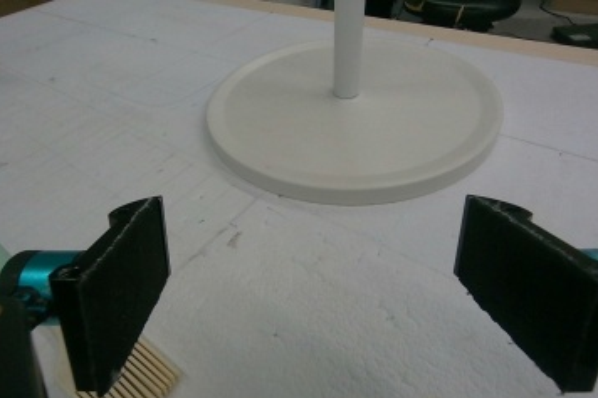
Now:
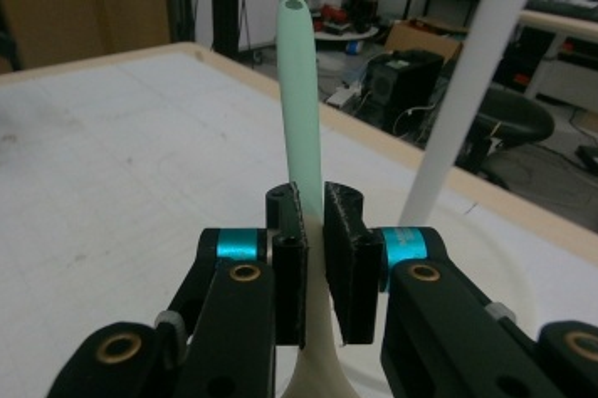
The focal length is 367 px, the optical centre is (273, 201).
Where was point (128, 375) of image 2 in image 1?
on the gripper
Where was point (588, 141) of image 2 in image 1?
[562, 22]
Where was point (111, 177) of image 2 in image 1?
[33, 96]
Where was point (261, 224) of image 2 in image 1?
[198, 98]
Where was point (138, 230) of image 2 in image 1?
[64, 131]
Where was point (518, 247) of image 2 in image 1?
[481, 63]
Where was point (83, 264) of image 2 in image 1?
[4, 170]
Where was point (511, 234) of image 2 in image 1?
[472, 54]
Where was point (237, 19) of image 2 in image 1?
out of view
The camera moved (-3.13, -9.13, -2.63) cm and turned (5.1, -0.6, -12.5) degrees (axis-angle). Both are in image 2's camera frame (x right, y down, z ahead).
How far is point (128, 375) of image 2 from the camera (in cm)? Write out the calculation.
In image 1: it moves with the camera, so can't triangulate
Estimated depth ≈ 4.9 cm
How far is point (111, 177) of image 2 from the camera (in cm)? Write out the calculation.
In image 1: (33, 96)
Lens distortion: small
Without the rotation = (33, 96) rotated by (-5.1, 0.6, 12.5) degrees = (69, 84)
Disparity in y = 84 - 177 = -93 px
Pixels from centre = 84 - 201 = -117 px
Depth = (focal length * move down - pixels from centre * move ahead) / disparity = (367 * (-9.13) - (-117) * (-2.63)) / (-93) = (-3350.71 - 307.71) / (-93) = -3658.42 / (-93) = 39.3 cm
